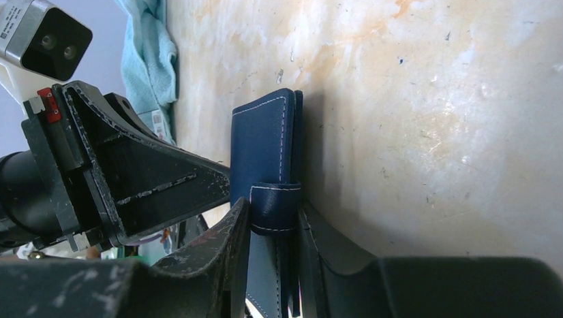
What is the depth value of pixel column 187, row 76? Reply in plain English. Its depth is about 357 millimeters.
What's the distance to pixel column 510, row 81 from the camera position? Reply in plain English. Estimated at 74 millimeters.
How far away does pixel column 484, row 119 sit from the point where this was shot? Reply in plain English. 79 millimeters from the camera.
Quick one: depth of pixel column 529, row 181? Reply in plain English. Roughly 71 millimeters from the viewpoint.
Between pixel column 549, row 130 and pixel column 7, row 140, how much farther out is the latter? Reply in plain English. My estimate is 495 millimeters.
what depth is pixel column 435, row 155 at
Reply in plain English. Estimated at 91 millimeters.
